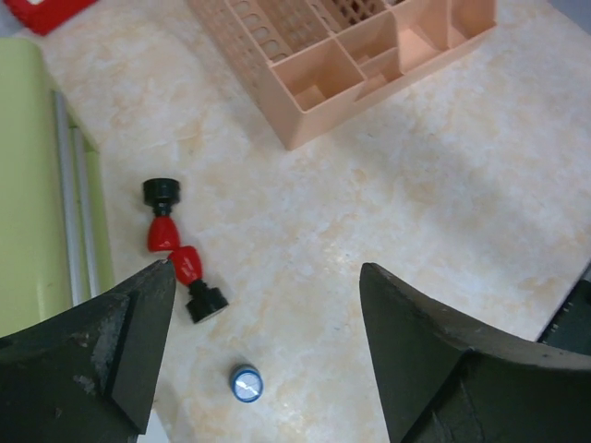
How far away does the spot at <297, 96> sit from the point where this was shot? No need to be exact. Roughly 50cm
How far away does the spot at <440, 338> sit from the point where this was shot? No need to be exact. Roughly 8cm
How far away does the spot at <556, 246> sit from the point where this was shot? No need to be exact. Roughly 52cm
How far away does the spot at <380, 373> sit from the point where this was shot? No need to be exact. Roughly 12cm
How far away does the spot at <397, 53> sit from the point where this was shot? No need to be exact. Roughly 48cm
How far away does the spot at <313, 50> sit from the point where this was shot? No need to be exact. Roughly 43cm
